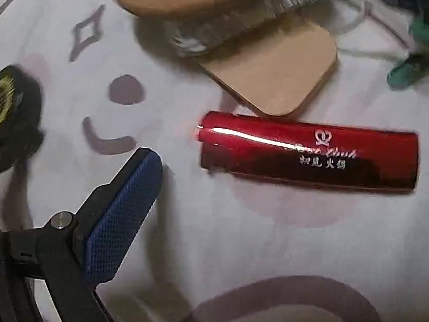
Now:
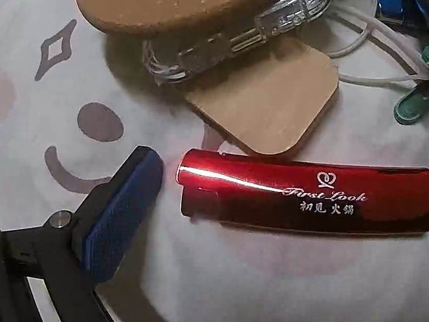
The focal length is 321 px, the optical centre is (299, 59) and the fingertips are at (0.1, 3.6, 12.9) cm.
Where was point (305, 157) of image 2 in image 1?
[306, 117]
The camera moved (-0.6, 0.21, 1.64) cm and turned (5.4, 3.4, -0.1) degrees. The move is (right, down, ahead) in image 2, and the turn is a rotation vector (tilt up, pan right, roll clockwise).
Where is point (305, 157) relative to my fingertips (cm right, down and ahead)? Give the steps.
In image 1: (306, 117)
Lens distortion: small
With the camera's turn undone = (306, 117) rotated by (-5.4, -3.4, 0.1) degrees = (287, 149)
Parallax in x = 287 - 305 = -18 px
Pixels from centre = 287 - 299 = -12 px
Depth = (focal length · move right - pixels from centre · move ahead) / parallax = (321 · (-0.6) - (-12) · 1.64) / (-18) = (-192.6 - (-19.68)) / (-18) = -172.92 / (-18) = 9.6 cm
Right of the camera = (x - centre x) · depth / focal length = (305 - 299) · 9.6 / 321 = 0.2 cm
Down from the camera = (y - centre y) · depth / focal length = (157 - 59) · 9.6 / 321 = 2.9 cm
From the fingertips = (right, down, depth) - fingertips = (0.2, 2.9, 9.6) - (0.1, 3.6, 12.9) = (0.1, -0.7, -3.3) cm
Is that point where the fingertips would close? maybe
